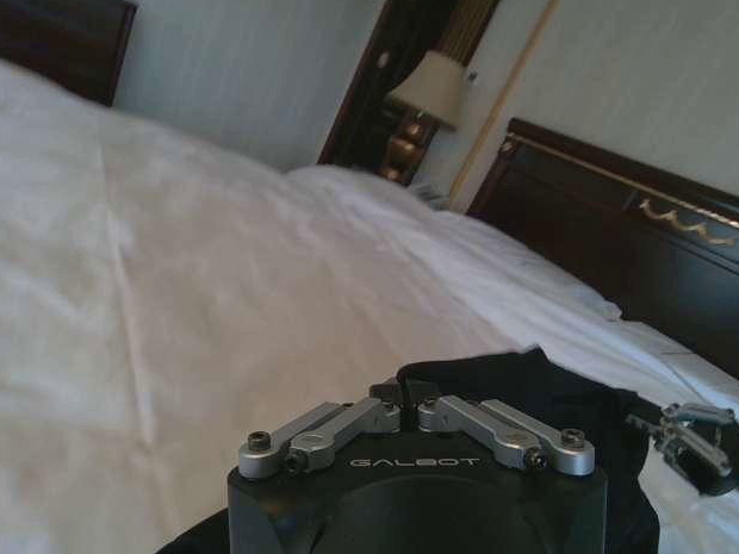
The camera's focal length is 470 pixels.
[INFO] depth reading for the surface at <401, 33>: 3.46 meters
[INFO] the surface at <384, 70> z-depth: 3.54 meters
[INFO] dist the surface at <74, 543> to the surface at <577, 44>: 2.56 meters
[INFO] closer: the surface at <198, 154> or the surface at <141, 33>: the surface at <198, 154>
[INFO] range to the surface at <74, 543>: 0.27 meters
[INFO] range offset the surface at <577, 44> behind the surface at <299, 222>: 1.12 meters
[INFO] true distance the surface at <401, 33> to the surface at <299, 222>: 2.94 meters
